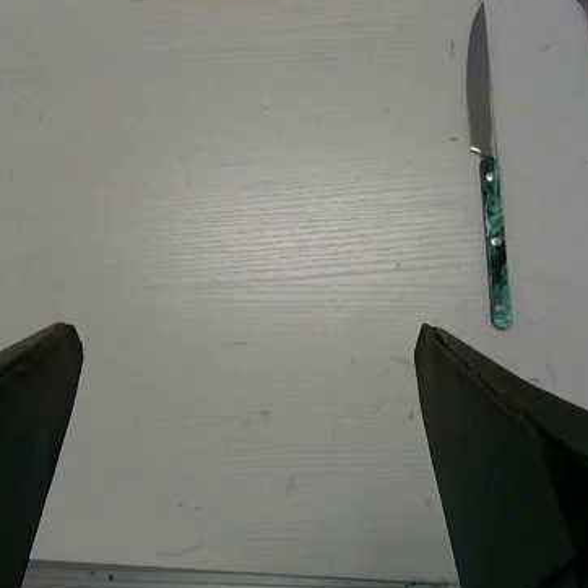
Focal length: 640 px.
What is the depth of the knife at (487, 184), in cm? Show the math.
Real span ≈ 22.2 cm
Edge pixels: (473, 22), (500, 328)
Apparent span = sqrt((500 - 473)^2 + (328 - 22)^2) = 307 px
Distance = focal length * real span / apparent span = 640 * 22.2 / 307 = 46.3 cm
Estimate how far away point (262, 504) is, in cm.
43.9
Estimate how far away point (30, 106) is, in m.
0.517
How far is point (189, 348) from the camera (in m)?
0.464
